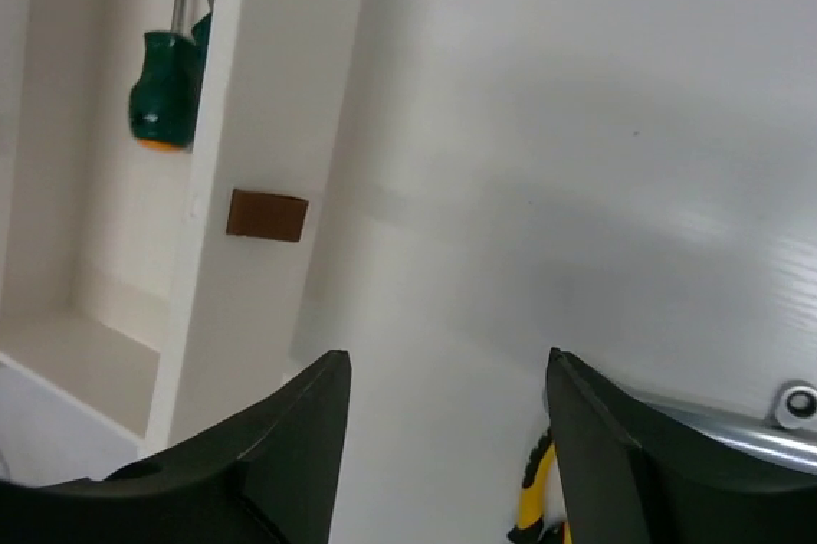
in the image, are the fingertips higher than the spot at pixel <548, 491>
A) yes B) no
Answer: A)
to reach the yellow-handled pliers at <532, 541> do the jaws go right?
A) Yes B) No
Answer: A)
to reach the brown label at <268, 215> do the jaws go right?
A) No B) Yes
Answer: A)
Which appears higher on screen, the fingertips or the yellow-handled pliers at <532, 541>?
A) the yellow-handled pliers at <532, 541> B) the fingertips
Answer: B)
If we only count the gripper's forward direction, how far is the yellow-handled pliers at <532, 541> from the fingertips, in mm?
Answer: 18mm
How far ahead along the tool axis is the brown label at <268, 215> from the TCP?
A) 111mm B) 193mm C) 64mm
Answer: A)
